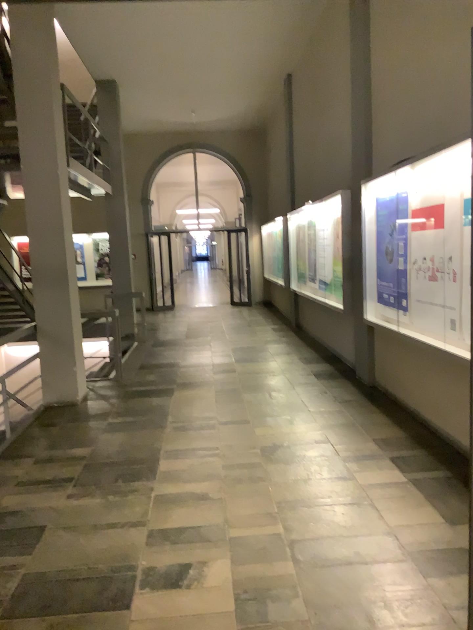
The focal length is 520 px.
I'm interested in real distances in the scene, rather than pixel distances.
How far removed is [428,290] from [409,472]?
143 cm

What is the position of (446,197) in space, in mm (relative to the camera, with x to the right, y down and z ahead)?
(1542, -816, 3826)

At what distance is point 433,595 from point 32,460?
121 inches

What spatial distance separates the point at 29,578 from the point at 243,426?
236 cm

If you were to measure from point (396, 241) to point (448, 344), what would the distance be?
140 cm

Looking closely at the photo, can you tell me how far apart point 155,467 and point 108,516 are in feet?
2.34

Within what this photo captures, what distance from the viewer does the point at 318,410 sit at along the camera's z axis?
4.88 metres

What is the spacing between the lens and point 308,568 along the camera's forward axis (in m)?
2.54

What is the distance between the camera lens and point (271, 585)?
243 cm

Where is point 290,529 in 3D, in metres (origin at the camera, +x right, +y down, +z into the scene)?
(0.31, 1.23, 2.90)

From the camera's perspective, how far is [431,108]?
4.05m

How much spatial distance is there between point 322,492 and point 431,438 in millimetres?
1305

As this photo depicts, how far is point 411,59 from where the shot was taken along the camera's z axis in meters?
4.38

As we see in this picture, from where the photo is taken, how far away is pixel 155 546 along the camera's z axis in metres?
2.80

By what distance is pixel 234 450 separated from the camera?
4082 millimetres

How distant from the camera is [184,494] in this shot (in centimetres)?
338

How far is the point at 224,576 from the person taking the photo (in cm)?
251

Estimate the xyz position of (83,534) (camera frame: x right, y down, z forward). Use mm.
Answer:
(-858, 1280, 2955)
